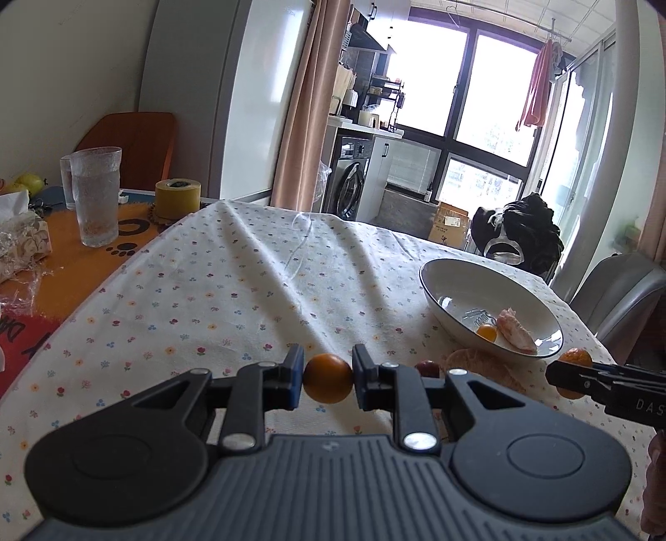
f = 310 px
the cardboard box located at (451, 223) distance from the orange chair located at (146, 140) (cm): 226.4
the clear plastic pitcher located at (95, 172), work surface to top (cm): 12.1
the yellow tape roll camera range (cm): 44.3
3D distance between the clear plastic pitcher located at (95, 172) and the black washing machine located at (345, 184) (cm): 169.8
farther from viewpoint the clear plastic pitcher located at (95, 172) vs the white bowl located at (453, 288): white bowl
